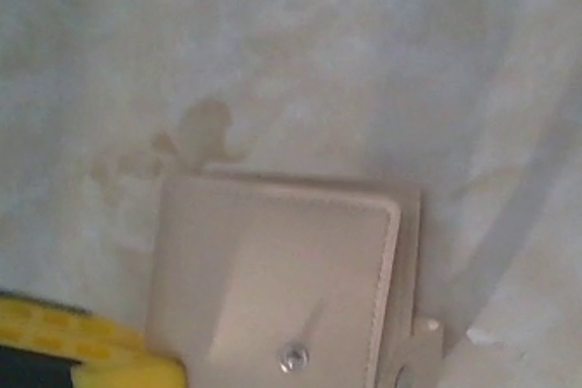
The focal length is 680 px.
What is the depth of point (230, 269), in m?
0.20
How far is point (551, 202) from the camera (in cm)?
19.5
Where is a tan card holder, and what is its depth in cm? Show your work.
Position in the image: (284, 287)
Edges: (147, 332), (441, 352)
Apparent size = sqrt((441 - 147)^2 + (352 - 332)^2) = 295 px
True size ≈ 9.1 cm
Distance = focal length * true size / apparent size = 680 * 9.1 / 295 = 21.0 cm
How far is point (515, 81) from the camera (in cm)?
19.8
